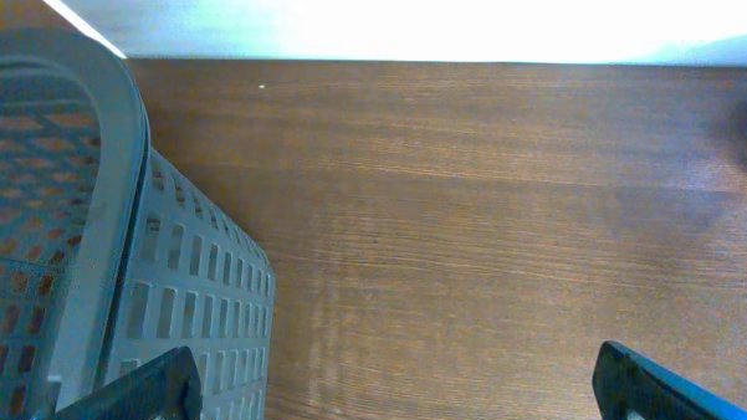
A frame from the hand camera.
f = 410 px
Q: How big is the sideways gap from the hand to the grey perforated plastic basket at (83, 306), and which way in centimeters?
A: left by 12.1 cm
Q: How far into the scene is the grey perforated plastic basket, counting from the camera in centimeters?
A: ~15.5 cm
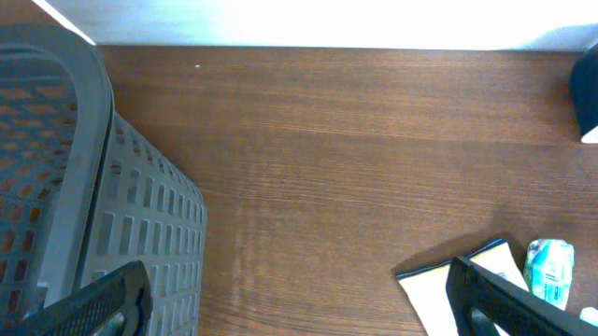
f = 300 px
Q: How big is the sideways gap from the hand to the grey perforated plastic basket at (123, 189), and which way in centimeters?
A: left by 12.8 cm
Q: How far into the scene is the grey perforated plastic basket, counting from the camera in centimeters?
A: ~21.9 cm
